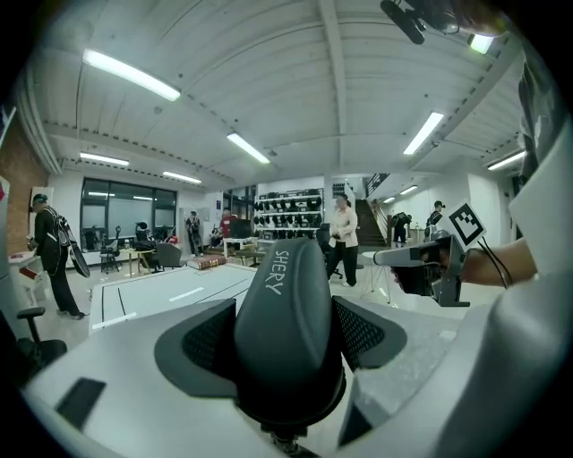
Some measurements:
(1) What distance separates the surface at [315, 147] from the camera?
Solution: The distance between the lens and the surface at [315, 147] is 280.6 centimeters.
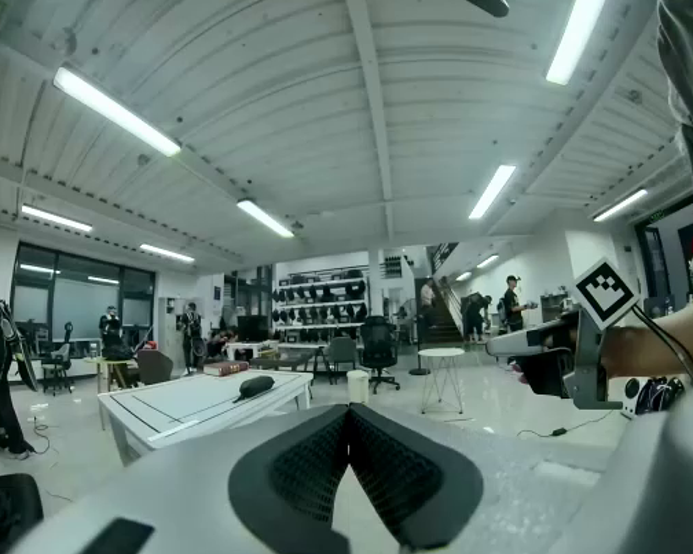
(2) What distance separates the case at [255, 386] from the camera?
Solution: The distance between the lens and the case at [255, 386] is 68.3 centimeters.
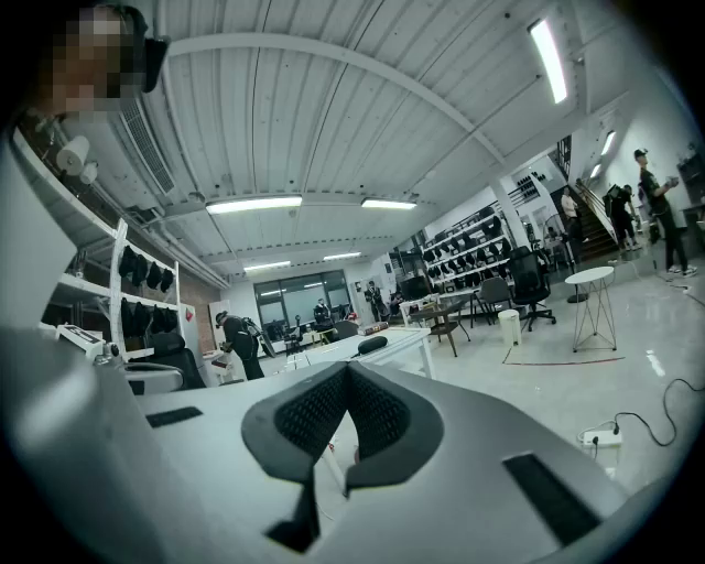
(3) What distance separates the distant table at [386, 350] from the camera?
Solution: The distance between the lens and the distant table at [386, 350] is 78.4 centimeters.
